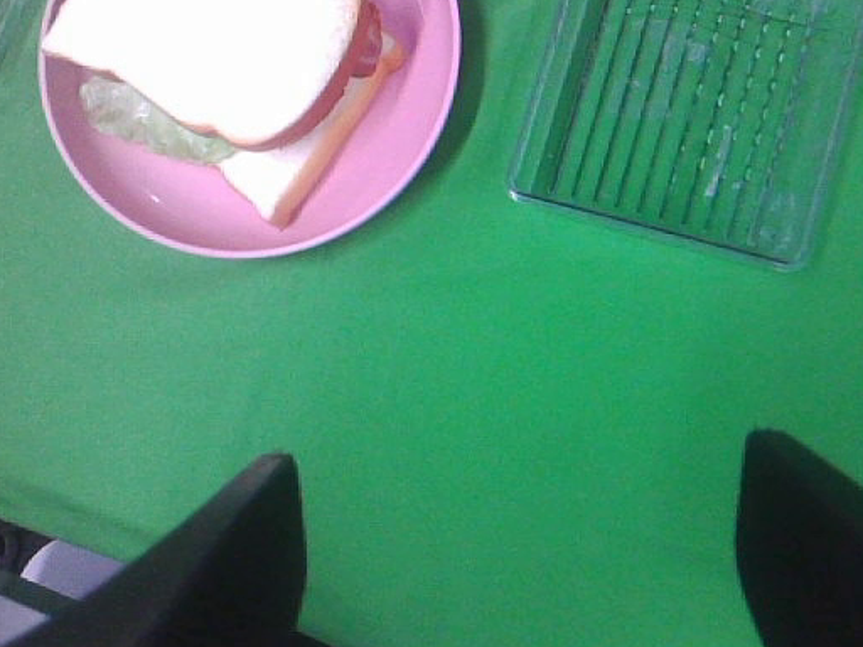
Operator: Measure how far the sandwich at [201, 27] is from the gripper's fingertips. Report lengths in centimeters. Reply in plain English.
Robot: It measures 34.8 cm.
